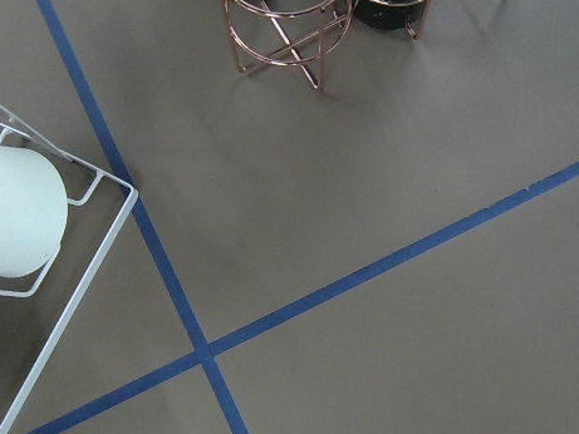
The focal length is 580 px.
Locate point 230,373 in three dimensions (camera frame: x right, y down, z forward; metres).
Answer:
(-0.041, 0.110, 0.409)

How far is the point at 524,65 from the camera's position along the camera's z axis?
452mm

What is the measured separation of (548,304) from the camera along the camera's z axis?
0.41 metres

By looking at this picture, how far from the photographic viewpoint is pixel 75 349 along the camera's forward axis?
0.42 metres

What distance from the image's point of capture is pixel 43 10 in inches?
18.63

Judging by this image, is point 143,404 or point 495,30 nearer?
point 143,404

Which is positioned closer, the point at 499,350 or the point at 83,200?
the point at 499,350

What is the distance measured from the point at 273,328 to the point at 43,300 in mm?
164

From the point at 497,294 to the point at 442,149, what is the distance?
0.379ft

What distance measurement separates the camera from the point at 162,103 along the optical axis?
454mm

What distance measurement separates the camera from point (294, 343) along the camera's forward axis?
412 millimetres

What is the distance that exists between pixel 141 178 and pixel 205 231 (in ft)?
0.20

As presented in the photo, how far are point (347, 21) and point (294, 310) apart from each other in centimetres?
20.3

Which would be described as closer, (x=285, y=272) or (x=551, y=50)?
(x=285, y=272)

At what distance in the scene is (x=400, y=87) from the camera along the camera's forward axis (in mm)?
451

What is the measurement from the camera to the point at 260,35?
462 mm

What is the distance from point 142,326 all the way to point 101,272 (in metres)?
0.05

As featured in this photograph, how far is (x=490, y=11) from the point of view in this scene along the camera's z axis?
463mm

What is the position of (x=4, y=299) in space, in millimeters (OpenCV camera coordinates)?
(-201, 59, 425)

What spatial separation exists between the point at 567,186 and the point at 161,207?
0.995 feet

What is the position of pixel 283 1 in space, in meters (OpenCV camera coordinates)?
(-0.004, -0.169, 0.469)
